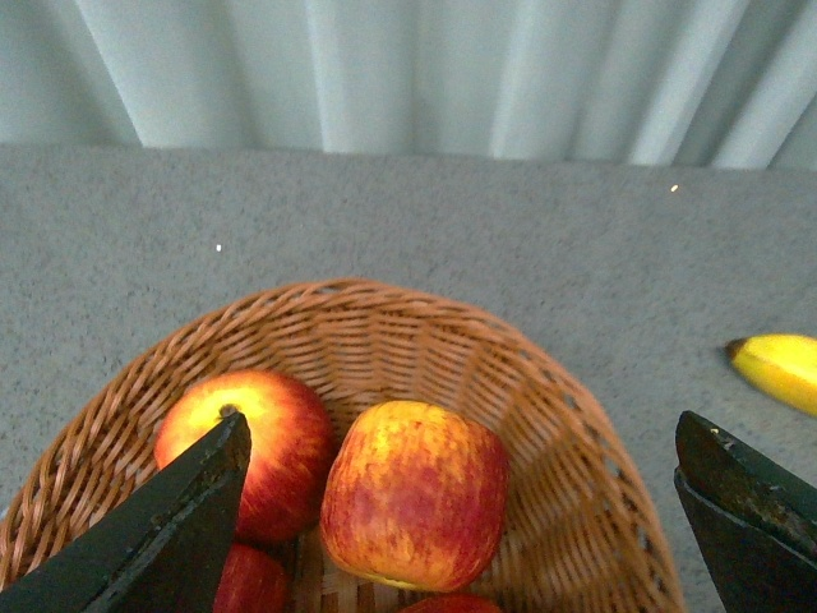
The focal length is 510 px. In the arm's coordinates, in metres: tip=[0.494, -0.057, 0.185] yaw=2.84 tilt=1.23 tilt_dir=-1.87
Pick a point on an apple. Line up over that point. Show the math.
Apple: at (416, 491)
Going straight down, the gripper lands at: (429, 549)
Gap right in the image ~ -0.004 m
Gap up in the image ~ 0.017 m
Image right, in the arm's axes = (cos(yaw), sin(yaw)) = (cos(2.84), sin(2.84)) = (-0.955, 0.297)
Image up, in the arm's axes = (-sin(yaw), cos(yaw)) = (-0.297, -0.955)
Move = gap right * image right + gap up * image up = -0.004 * (-0.955, 0.297) + 0.017 * (-0.297, -0.955) = (-0.001, -0.017) m
Goal = tip + move = (0.494, -0.057) + (-0.001, -0.017) = (0.493, -0.074) m
Distance to move = sqrt((-0.001)**2 + (-0.017)**2) = 0.017 m
Lined up to begin with (within 0.02 m)? 0.017 < 0.02, so yes
